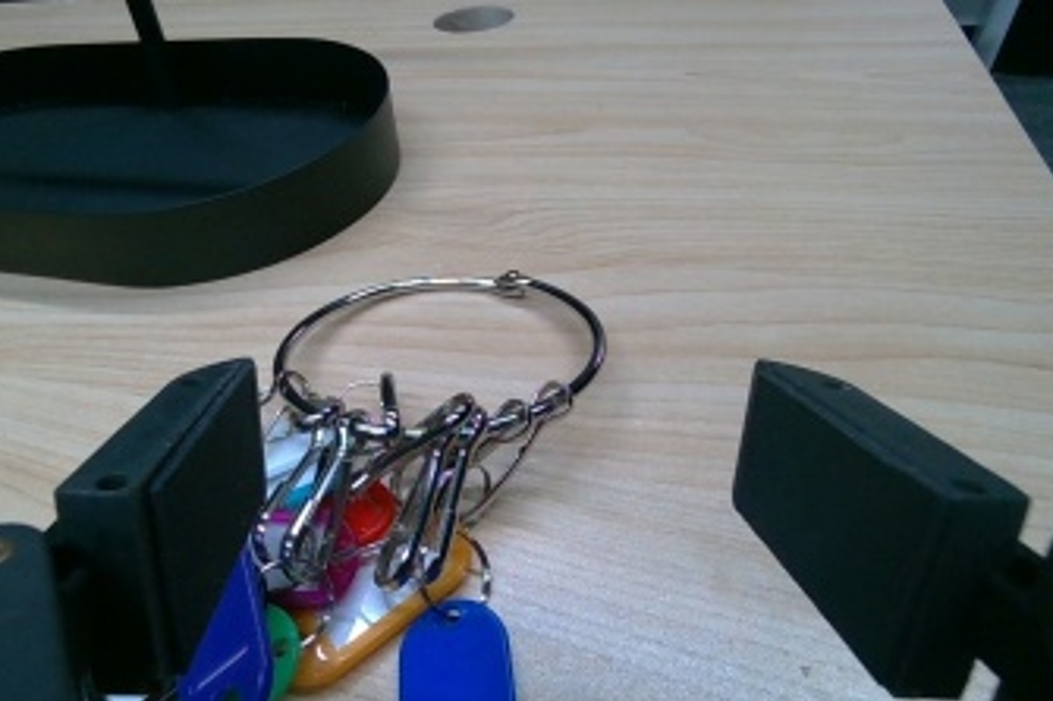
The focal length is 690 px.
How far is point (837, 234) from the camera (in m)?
0.22
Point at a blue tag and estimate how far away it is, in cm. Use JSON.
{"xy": [457, 683], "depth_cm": 12.4}
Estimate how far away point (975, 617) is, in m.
0.07
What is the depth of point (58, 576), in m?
0.07
